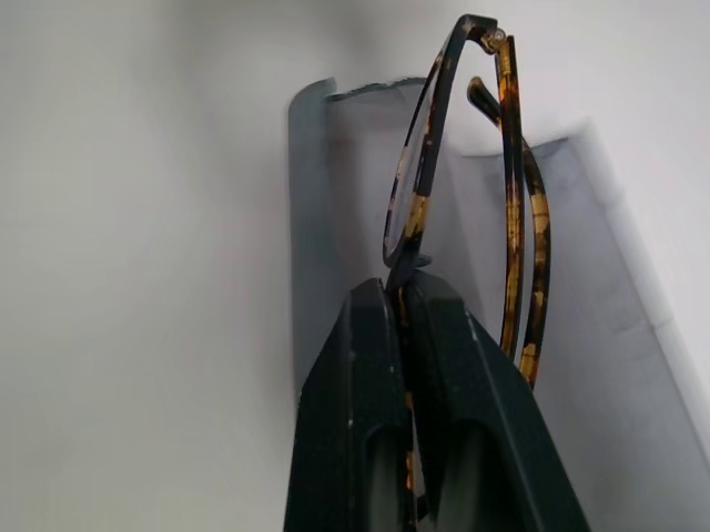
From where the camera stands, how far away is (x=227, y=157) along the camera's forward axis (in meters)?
0.168

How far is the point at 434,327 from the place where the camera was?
0.227 feet

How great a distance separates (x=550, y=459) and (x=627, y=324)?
0.144m

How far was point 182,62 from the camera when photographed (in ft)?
0.600

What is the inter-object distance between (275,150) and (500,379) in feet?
0.446

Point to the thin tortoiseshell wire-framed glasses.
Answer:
(513, 201)

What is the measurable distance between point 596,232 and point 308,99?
0.137 meters

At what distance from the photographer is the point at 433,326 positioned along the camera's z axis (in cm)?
7.0

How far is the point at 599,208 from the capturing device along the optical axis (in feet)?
0.636

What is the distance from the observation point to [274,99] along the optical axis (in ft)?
0.599

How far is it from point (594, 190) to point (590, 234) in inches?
0.98

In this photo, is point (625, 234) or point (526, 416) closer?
point (526, 416)

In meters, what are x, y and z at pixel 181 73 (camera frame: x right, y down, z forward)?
(-0.071, -0.080, 0.181)

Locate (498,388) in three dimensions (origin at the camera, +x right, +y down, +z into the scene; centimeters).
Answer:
(2.1, 1.7, 6.1)

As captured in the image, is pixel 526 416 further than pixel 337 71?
No

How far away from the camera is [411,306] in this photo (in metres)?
0.078

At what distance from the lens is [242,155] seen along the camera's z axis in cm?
16.9

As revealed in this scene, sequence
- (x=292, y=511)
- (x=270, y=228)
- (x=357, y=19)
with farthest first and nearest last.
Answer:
(x=357, y=19), (x=270, y=228), (x=292, y=511)
